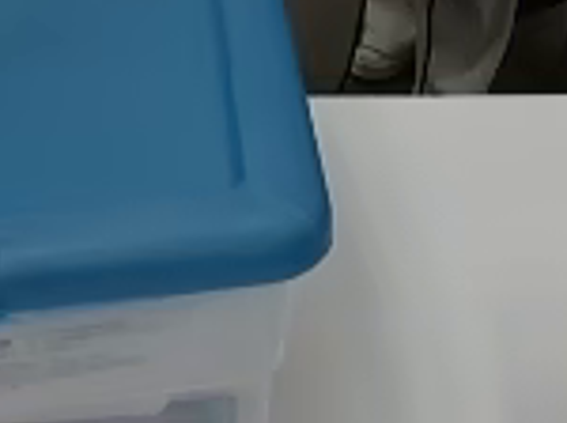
Input: How much farther off is the point at [338, 228] than the point at [187, 262] in m? Roughly is fine. Answer in JSON.
Output: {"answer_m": 0.30}
Input: How much farther off is the point at [372, 88] than the point at [262, 232] in m? Roughly is fine. Answer in JSON.
Output: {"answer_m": 1.47}
Input: In this picture, how far from the camera is the point at [115, 243] in m? Roughly is fine. Answer in JSON.
Output: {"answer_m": 0.36}
Input: Can you estimate how far the point at [262, 232] is from the point at [372, 88] in m? Roughly is fine. Answer in JSON.
Output: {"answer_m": 1.49}
Input: Can you tell how far the point at [262, 239] is from the camera in m? Roughly is fine. Answer in JSON.
Output: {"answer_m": 0.37}
Input: From this vantage point, how far off is the point at [13, 281] in m? Roughly is fine. Answer in JSON.
Output: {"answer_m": 0.36}
Input: How much distance lies between the point at [338, 228] and the point at [187, 262], point to point in m? Roughly is fine. Answer in JSON.
Output: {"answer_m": 0.31}
